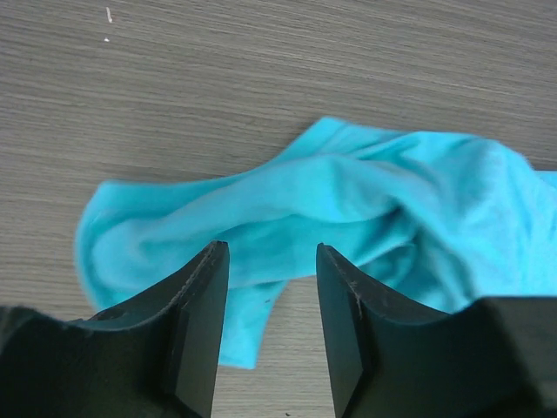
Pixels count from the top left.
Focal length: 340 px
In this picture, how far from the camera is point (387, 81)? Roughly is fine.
27 cm.
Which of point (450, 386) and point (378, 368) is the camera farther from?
Point (378, 368).
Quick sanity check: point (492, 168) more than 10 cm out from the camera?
Yep.
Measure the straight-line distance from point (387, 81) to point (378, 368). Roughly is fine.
25 cm.
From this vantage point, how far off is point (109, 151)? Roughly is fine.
23 cm.
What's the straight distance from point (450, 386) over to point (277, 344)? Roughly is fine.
21 cm.
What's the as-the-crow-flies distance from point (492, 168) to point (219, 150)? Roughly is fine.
19 cm.
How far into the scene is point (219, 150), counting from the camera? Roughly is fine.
24 cm.
